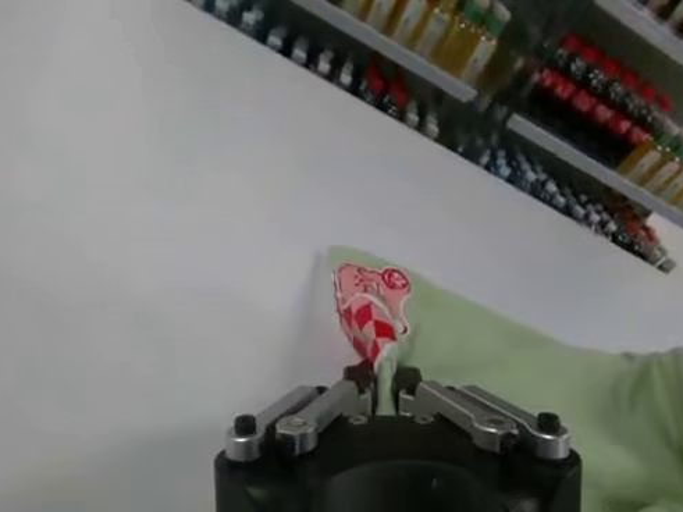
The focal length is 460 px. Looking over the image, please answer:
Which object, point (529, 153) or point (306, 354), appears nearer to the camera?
point (306, 354)

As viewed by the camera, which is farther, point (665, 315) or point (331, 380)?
point (665, 315)

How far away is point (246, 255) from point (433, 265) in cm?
15.0

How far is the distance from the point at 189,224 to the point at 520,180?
53.11 inches

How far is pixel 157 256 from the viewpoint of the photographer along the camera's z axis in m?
0.231

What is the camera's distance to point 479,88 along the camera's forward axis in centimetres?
127.2

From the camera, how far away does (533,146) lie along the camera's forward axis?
1.575 metres

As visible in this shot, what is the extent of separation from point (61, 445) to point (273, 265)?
0.136 m

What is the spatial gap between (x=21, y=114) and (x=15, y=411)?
175 millimetres

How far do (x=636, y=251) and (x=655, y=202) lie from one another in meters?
0.199

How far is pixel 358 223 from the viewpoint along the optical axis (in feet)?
1.110

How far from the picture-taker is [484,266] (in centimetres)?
38.6

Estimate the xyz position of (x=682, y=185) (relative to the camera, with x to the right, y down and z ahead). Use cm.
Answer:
(107.4, -22.1, 140.7)

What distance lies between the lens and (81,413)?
0.541ft

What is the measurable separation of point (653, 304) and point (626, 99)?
3.392 feet

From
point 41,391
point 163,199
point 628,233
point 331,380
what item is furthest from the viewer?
point 628,233

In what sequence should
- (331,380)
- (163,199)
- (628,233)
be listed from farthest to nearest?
(628,233) → (163,199) → (331,380)

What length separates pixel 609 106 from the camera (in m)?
1.294

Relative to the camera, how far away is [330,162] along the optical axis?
0.386 m

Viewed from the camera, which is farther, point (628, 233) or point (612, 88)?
point (628, 233)

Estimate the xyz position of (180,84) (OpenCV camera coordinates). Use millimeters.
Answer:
(-124, -132, 358)

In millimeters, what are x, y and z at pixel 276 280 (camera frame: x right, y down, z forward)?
(-36, 14, 258)

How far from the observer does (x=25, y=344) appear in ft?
0.568
